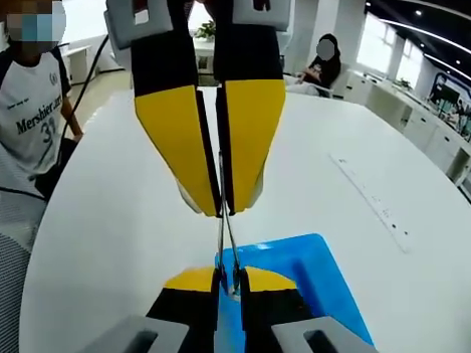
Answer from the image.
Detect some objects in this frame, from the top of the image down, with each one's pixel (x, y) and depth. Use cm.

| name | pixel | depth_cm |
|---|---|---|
| green potted plant | [207, 31] | 266.2 |
| white cabinet | [358, 89] | 268.2 |

